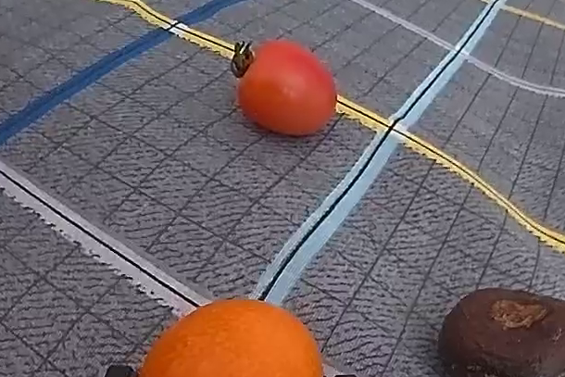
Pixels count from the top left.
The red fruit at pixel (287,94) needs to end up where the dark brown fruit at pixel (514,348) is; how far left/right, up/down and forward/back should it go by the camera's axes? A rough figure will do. right: 50 mm, down: 74 mm, back: 58 mm
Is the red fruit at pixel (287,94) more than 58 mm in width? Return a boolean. false
